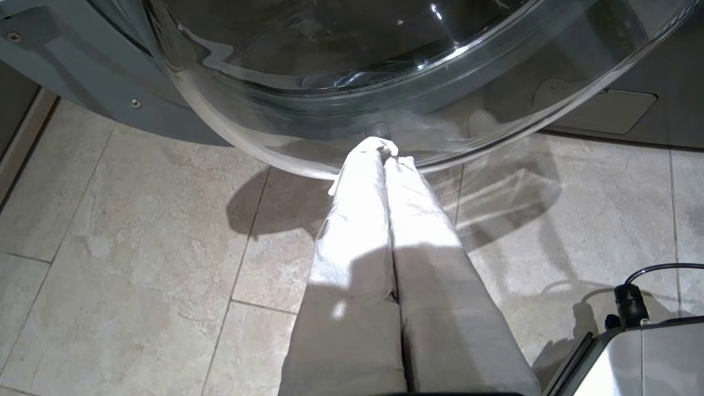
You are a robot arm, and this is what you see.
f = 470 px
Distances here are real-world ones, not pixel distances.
I want to know how far the point at (599, 284) is from the point at (614, 180).
7.0 inches

Estimate the distance between the camera and the point at (3, 153).
32.6 inches

I want to know how far the point at (261, 394) is from the camera.
27.1 inches

How far from the camera would you say the point at (534, 281) is?
28.4 inches

